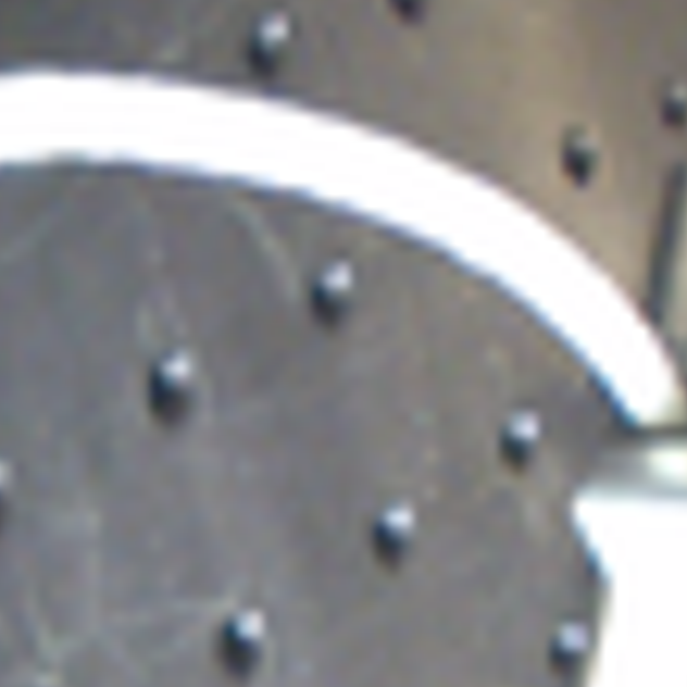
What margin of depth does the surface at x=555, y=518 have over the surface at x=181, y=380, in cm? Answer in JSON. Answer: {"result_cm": 3.3}
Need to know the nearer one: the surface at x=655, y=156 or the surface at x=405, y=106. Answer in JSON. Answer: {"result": "surface at x=405, y=106"}
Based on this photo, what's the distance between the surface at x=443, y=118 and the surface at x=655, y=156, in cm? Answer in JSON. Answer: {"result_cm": 4.4}
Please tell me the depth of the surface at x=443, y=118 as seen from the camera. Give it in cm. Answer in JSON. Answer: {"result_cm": 17.8}
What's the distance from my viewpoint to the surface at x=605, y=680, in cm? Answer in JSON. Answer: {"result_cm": 18.8}
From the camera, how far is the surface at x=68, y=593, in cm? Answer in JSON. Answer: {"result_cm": 14.2}
